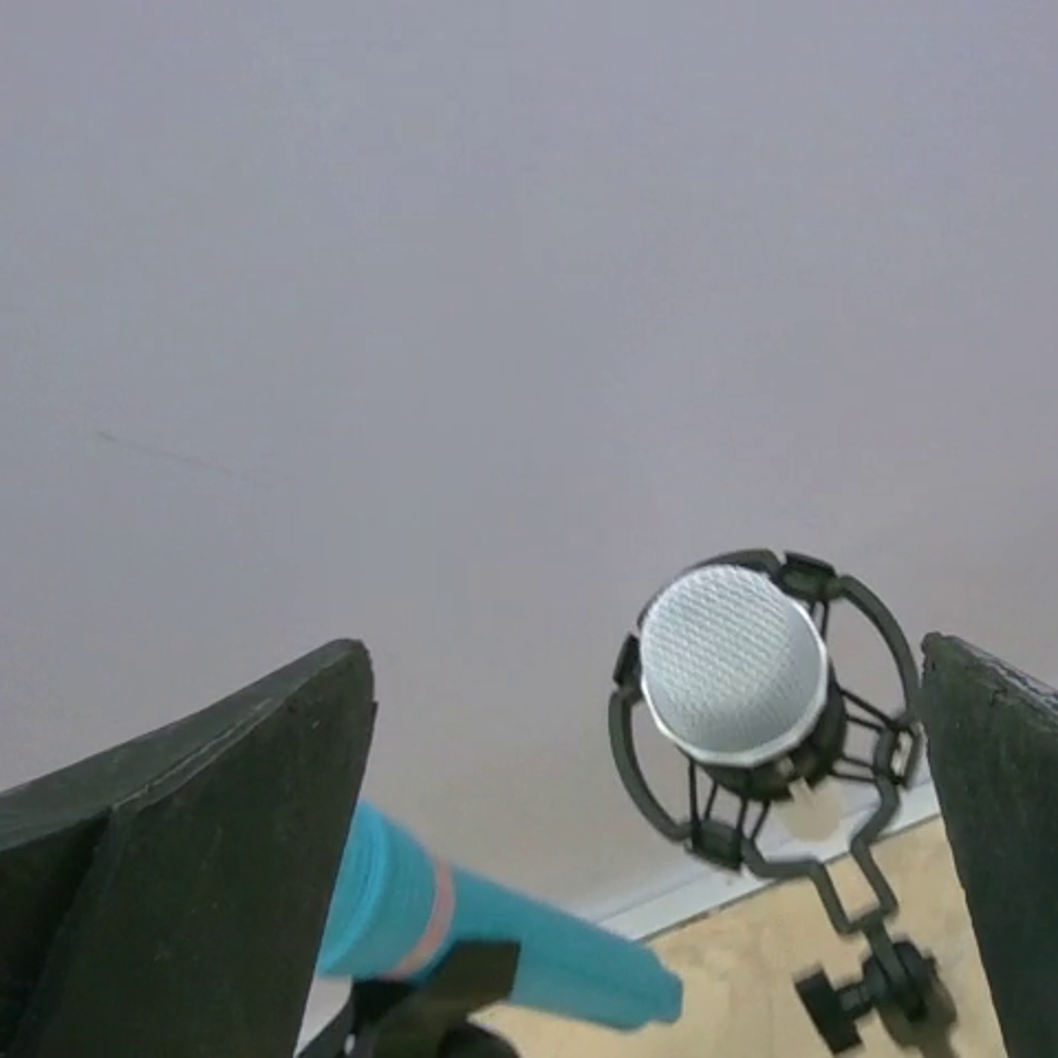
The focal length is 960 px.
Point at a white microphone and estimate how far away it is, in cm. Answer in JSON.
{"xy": [737, 660], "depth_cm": 24.5}
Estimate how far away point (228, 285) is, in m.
0.307
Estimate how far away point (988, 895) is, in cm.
11.8
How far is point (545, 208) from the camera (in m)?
0.317
